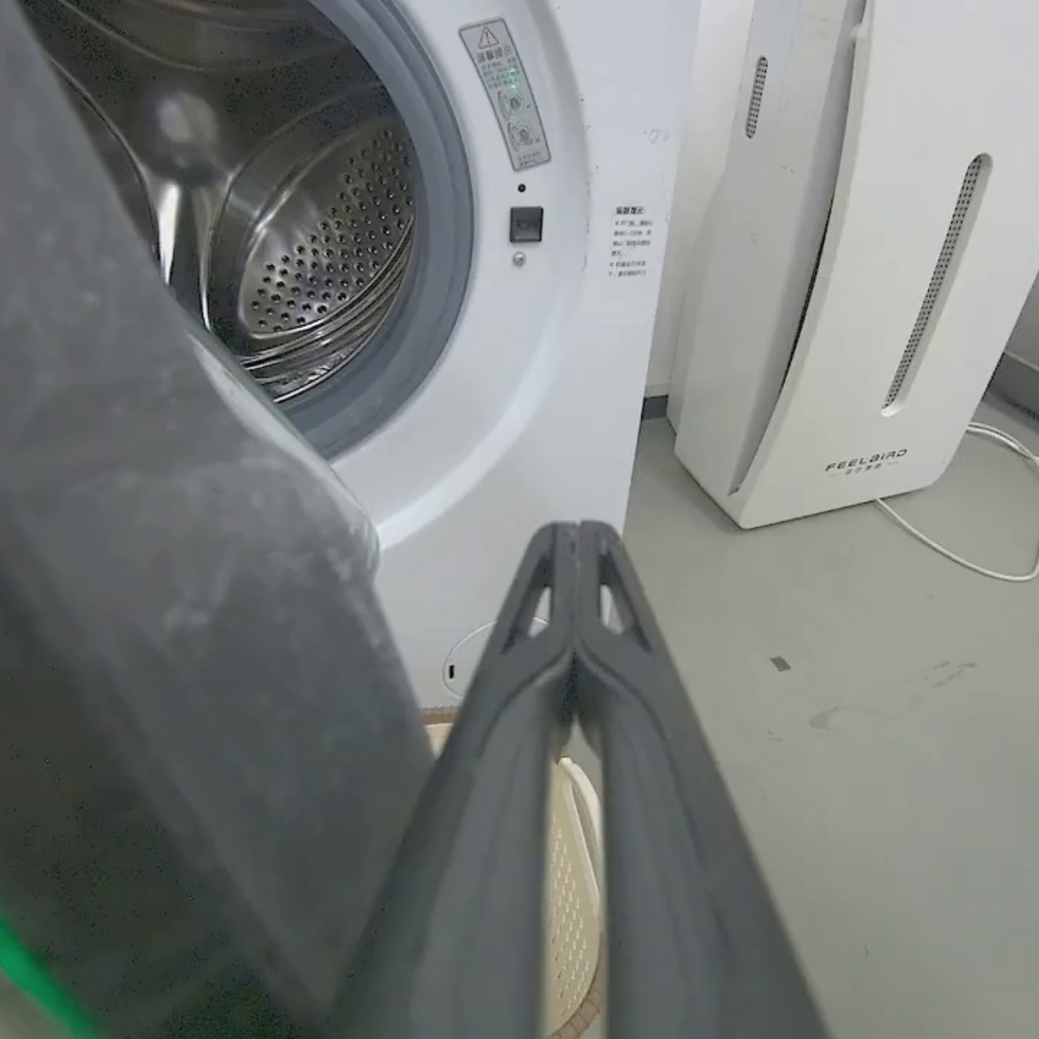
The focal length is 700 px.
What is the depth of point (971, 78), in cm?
66.0
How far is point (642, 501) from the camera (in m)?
1.04
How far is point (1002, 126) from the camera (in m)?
0.71
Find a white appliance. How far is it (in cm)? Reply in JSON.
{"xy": [919, 106], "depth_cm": 66.2}
